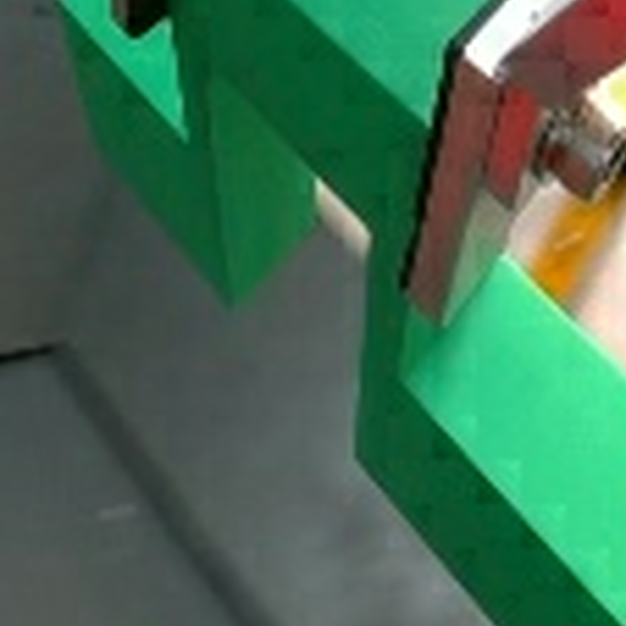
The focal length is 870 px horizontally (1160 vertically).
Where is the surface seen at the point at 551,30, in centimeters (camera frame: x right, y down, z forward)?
(2.6, -2.4, 9.9)

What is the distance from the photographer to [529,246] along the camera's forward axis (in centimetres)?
66.8

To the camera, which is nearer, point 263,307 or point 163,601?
point 163,601

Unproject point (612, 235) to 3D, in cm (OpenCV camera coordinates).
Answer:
(21.4, -4.2, 64.2)

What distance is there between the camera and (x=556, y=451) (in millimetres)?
163

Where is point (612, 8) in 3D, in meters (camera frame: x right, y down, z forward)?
(0.031, -0.024, 0.094)

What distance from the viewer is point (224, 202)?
0.626 feet

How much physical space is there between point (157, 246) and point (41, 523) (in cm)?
19.9

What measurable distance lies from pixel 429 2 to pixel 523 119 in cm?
3.3

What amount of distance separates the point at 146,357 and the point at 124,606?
159 millimetres

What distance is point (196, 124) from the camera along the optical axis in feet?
0.585

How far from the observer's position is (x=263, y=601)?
0.560 metres

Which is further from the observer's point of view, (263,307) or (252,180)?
(263,307)

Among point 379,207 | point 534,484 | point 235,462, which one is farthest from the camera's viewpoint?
point 235,462

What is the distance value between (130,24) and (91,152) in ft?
1.700

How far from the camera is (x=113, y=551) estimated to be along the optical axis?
1.724 ft

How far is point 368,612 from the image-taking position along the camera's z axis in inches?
21.75

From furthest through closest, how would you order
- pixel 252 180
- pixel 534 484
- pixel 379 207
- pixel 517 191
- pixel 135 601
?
pixel 135 601
pixel 252 180
pixel 534 484
pixel 379 207
pixel 517 191

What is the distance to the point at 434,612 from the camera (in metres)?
0.551

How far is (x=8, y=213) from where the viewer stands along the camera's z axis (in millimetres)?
582

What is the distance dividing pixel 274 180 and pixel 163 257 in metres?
0.454

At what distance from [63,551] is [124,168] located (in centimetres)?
32.0

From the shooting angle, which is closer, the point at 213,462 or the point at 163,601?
the point at 163,601
